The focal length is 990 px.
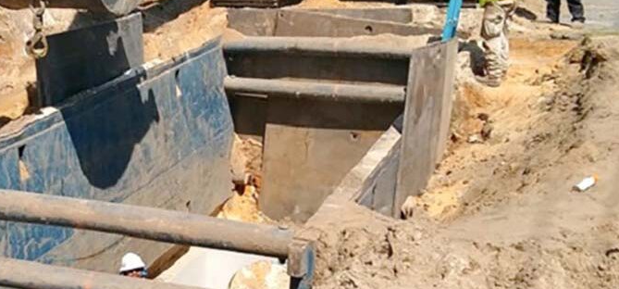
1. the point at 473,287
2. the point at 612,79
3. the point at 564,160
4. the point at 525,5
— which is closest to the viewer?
the point at 473,287

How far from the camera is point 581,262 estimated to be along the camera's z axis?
4.89 m

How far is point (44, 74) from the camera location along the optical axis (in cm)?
655

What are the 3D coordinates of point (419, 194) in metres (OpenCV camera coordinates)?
(0.85, 0.39, 7.95)

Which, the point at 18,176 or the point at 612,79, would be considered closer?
the point at 18,176

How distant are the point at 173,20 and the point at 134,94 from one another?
331 centimetres

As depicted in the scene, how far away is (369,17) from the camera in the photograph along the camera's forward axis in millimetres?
10125

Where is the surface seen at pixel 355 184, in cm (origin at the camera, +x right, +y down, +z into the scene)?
(27, 24, 609)

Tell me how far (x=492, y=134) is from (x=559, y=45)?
217cm

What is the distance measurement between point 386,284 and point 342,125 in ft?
17.4

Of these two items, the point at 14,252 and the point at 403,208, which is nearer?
the point at 14,252

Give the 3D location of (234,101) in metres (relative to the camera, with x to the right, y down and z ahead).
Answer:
(-0.71, -0.41, 9.38)

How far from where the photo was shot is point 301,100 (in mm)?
9114

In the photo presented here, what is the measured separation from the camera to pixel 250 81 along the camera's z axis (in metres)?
9.13

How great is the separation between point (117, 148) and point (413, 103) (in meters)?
2.33

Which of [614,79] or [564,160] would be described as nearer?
[564,160]

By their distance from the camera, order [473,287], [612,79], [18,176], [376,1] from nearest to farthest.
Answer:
[473,287] < [18,176] < [612,79] < [376,1]

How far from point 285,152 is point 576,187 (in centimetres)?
352

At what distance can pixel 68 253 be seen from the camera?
6.64 meters

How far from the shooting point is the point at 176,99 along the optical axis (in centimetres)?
823

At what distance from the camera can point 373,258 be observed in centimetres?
420

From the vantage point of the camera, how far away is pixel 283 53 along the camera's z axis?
29.9 feet

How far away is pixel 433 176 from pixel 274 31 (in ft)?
8.86
